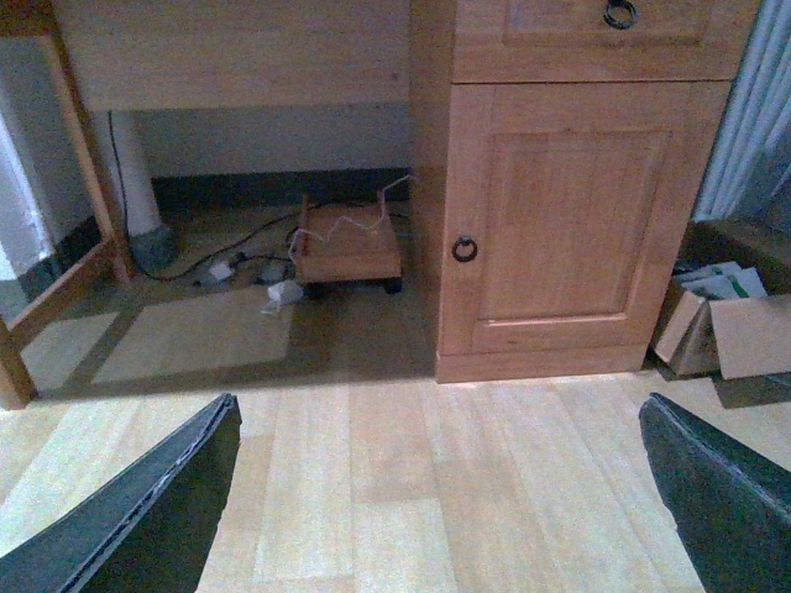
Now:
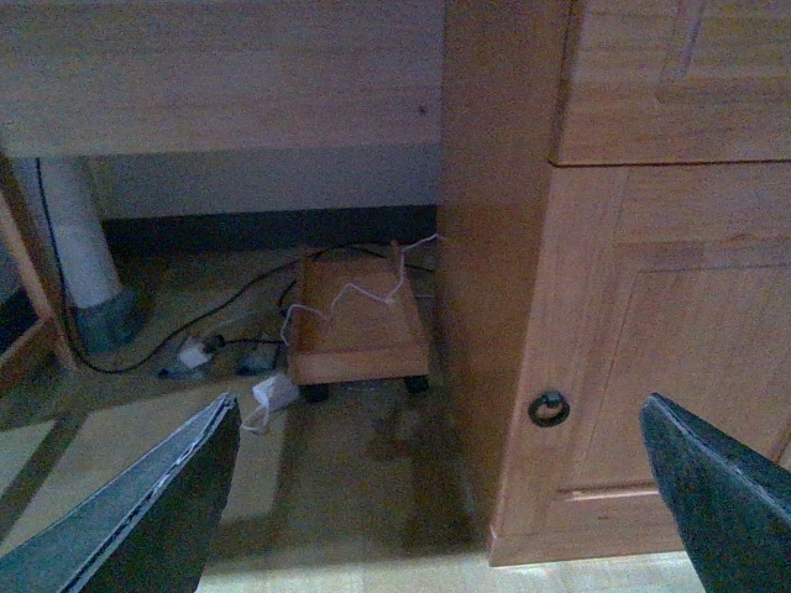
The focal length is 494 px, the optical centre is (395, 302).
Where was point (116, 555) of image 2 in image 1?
on the gripper
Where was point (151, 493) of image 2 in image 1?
on the gripper
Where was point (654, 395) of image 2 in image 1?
on the gripper
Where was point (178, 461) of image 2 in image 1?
on the gripper
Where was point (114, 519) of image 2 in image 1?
on the gripper
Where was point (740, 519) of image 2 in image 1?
on the gripper
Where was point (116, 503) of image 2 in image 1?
on the gripper
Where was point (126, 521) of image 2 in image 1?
on the gripper
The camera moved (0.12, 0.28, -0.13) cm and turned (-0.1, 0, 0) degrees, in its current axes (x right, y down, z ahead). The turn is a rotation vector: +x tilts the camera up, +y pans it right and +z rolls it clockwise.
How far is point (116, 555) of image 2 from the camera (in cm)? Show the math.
In image 1: it moves with the camera, so can't triangulate
Depth ≈ 6.3 cm
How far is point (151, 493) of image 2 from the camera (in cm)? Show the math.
In image 1: it moves with the camera, so can't triangulate
Depth ≈ 7.1 cm
